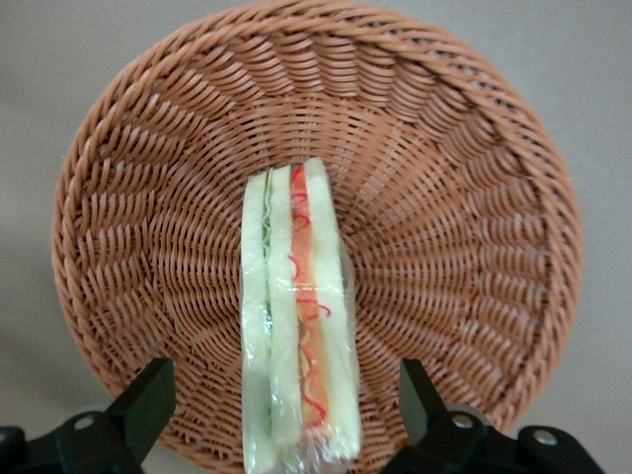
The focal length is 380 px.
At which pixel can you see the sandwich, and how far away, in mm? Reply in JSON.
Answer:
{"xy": [296, 325], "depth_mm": 173}

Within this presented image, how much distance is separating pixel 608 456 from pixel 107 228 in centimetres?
39.4

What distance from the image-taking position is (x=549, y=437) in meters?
0.094

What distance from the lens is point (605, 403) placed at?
27.8cm

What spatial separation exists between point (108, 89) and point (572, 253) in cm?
25.0

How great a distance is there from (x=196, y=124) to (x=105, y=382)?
17.3 cm

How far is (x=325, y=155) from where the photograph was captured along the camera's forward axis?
23.2 cm

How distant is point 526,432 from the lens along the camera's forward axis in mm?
98

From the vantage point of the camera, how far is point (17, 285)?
0.290m

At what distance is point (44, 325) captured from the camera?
298 millimetres

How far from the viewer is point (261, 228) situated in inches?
7.76

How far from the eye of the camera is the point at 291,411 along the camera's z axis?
159mm

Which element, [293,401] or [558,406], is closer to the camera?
[293,401]

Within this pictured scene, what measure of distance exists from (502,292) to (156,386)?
196mm

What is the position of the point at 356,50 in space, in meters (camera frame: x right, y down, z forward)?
(0.019, -0.094, 0.188)

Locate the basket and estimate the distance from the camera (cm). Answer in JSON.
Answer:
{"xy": [464, 198], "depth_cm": 23.5}

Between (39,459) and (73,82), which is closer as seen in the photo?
(39,459)

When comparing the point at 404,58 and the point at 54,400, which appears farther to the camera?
the point at 54,400

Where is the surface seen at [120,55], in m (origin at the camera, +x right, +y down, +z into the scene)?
(-0.124, -0.117, 0.238)
